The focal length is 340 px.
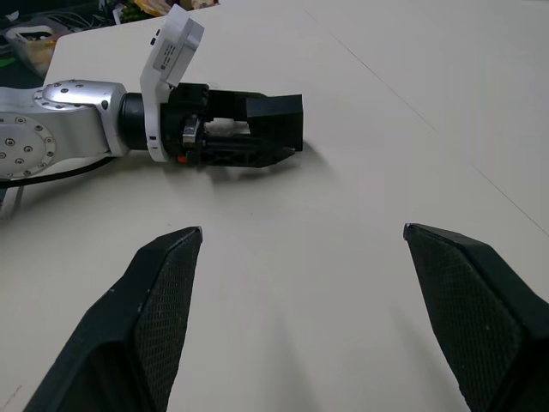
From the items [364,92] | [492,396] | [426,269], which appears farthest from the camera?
[364,92]

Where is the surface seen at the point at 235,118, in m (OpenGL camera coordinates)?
(-0.034, 0.079, -0.320)

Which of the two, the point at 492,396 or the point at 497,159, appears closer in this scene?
the point at 492,396

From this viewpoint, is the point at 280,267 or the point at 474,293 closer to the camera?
the point at 474,293

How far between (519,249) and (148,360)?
0.862 feet

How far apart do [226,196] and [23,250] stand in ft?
0.551

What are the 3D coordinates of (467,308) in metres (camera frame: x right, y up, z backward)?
(0.041, -0.022, -0.071)

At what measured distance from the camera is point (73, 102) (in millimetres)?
269

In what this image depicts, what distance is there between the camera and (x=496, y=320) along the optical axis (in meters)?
0.062

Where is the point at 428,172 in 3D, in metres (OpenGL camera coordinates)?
(0.134, 0.026, -0.293)

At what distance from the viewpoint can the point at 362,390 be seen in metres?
0.185

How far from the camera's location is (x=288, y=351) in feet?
0.663

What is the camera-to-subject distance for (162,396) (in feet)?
0.227

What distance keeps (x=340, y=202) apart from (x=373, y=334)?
107 millimetres

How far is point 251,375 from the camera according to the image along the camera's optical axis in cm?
19.5

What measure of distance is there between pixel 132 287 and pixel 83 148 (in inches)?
10.27

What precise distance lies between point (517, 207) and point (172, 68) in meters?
0.286

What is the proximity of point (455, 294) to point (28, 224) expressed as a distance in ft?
1.075

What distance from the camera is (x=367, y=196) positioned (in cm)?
27.8

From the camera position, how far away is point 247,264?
0.244 meters

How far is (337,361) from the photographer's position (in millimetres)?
196

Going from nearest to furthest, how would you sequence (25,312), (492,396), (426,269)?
1. (492,396)
2. (426,269)
3. (25,312)
